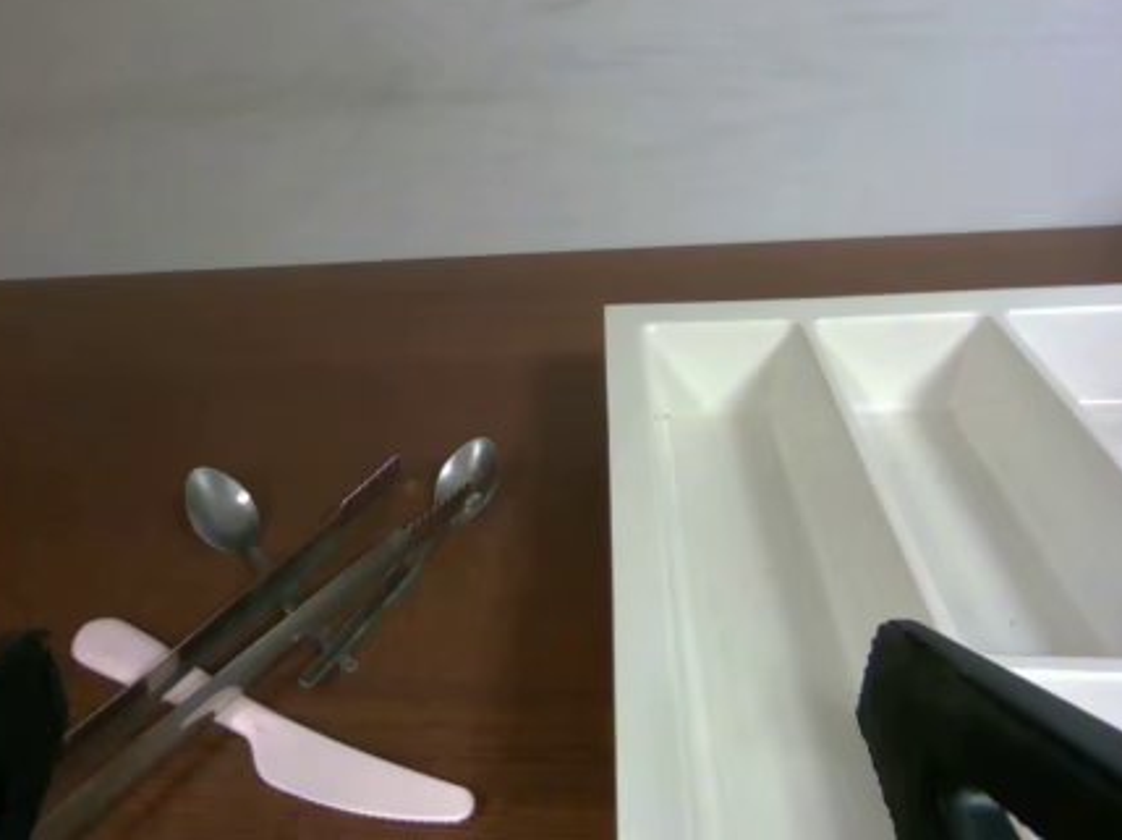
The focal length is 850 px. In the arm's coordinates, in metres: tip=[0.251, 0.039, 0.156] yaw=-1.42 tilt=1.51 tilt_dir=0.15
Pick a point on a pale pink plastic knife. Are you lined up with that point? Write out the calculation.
Pale pink plastic knife: pixel (312, 765)
Where the gripper would land if it went straight down: below the image
Gap right in the image ≈ -0.067 m
Gap up in the image ≈ 0.107 m
Image right, in the arm's axes = (cos(yaw), sin(yaw)) = (cos(-1.42), sin(-1.42)) = (0.150, -0.989)
Image up, in the arm's axes = (-sin(yaw), cos(yaw)) = (0.989, 0.150)
Move = gap right × image right + gap up × image up = -0.067 × (0.150, -0.989) + 0.107 × (0.989, 0.150) = (0.096, 0.082) m
Goal = tip + move = (0.251, 0.039) + (0.096, 0.082) = (0.347, 0.121) m
Distance to move = √(0.096² + 0.082²) = 0.126 m
Lined up (within 0.02 m)? 0.126 ≥ 0.02, so no
